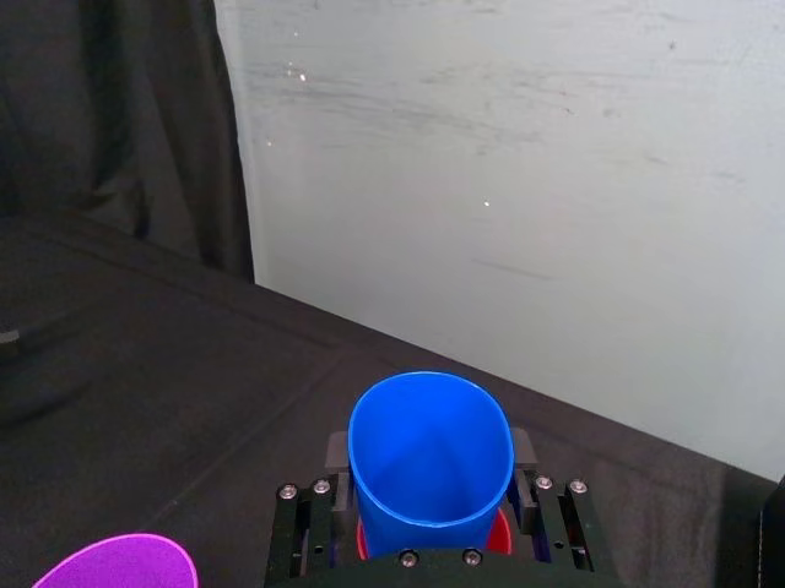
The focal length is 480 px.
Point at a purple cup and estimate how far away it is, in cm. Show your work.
Pixel: (140, 560)
Edge pixels: (61, 561), (191, 561)
Apparent size = 191 − 61 = 130 px
Real size ≈ 4.9 cm
Depth = focal length × real size / apparent size = 480 × 4.9 / 130 = 18.1 cm
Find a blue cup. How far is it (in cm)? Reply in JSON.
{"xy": [432, 458], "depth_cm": 19.5}
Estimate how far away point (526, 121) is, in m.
0.590
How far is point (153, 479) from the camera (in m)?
0.314
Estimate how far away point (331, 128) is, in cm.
73.9
